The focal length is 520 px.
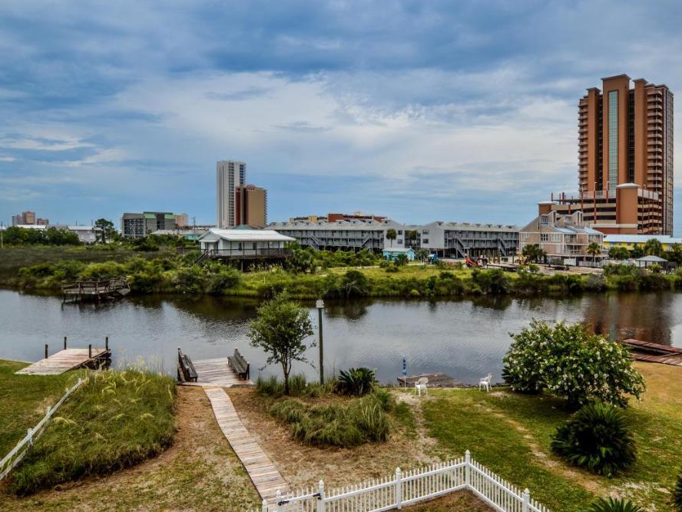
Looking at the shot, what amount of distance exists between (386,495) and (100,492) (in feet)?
21.8

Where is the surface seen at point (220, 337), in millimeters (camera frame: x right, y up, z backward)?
(-8807, -6001, -37916)

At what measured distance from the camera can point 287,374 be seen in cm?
2118

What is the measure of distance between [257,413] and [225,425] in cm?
178

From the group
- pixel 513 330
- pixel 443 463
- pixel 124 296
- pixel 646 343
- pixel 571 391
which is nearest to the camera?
pixel 443 463

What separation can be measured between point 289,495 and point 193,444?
180 inches

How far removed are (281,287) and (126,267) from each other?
24.0 m

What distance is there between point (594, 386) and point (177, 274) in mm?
55500

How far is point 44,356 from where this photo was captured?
1298 inches

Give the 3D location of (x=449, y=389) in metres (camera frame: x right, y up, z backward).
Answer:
(4.68, -5.75, -21.75)

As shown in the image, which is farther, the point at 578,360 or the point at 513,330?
the point at 513,330

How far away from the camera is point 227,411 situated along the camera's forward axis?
58.6 ft

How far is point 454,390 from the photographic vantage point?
847 inches

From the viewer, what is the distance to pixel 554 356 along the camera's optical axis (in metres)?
18.2

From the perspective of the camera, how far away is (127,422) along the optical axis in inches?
597

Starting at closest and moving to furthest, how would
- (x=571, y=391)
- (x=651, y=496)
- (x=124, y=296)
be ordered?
(x=651, y=496)
(x=571, y=391)
(x=124, y=296)

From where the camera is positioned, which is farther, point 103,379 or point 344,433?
point 103,379

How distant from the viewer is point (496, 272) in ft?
221

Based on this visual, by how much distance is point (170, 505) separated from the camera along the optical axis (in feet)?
37.0

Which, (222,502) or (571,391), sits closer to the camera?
(222,502)

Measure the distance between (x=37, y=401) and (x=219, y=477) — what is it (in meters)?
9.73

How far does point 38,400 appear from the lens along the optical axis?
1867 centimetres

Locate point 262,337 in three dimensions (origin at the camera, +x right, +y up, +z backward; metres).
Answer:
(-3.26, -3.44, -21.50)
